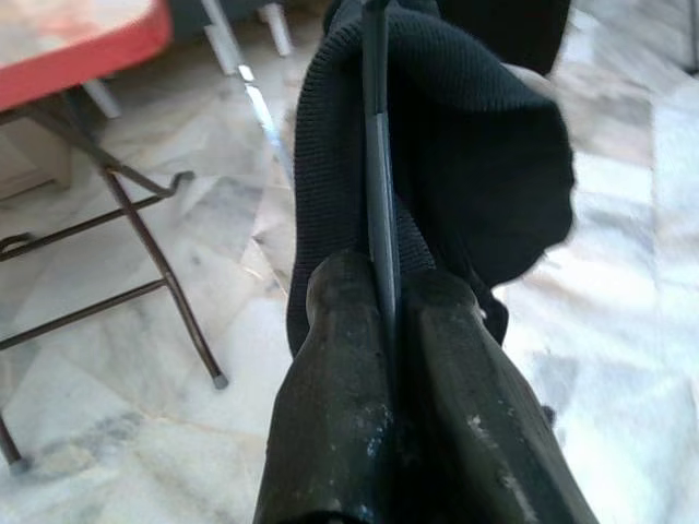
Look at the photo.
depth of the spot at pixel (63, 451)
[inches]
33.8 inches
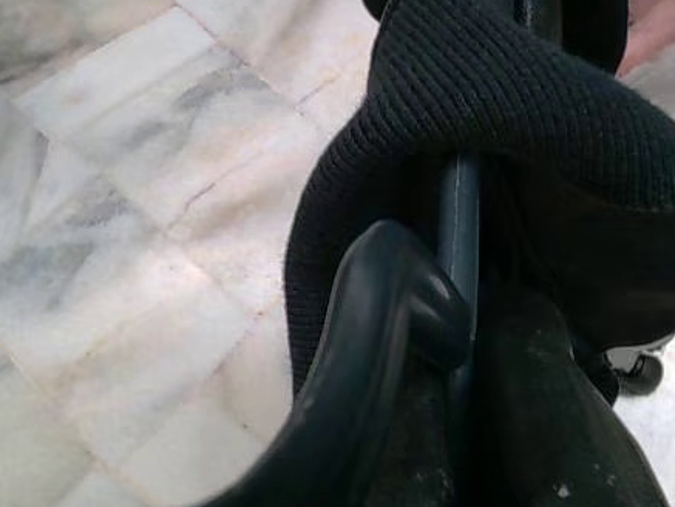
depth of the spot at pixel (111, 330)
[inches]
36.3 inches
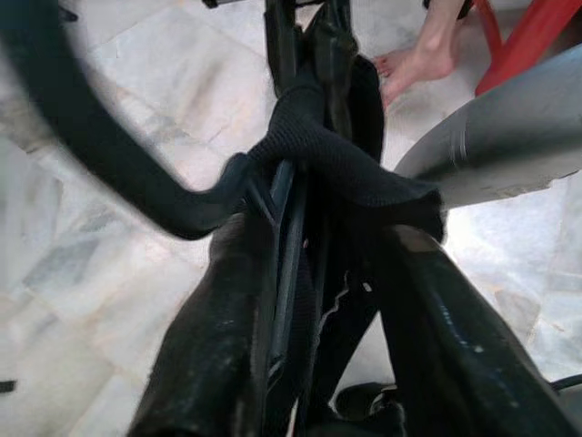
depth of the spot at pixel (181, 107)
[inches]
41.3 inches
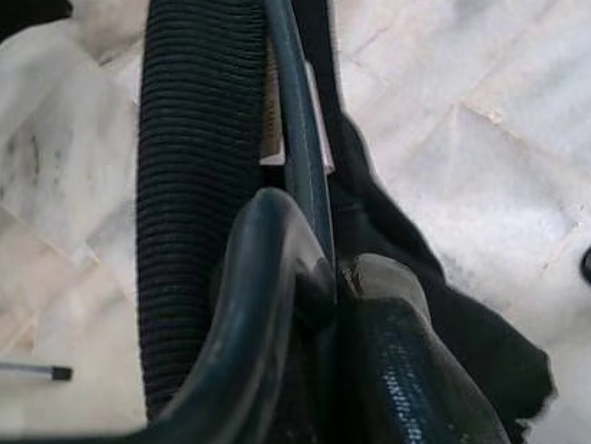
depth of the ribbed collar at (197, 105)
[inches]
4.5 inches
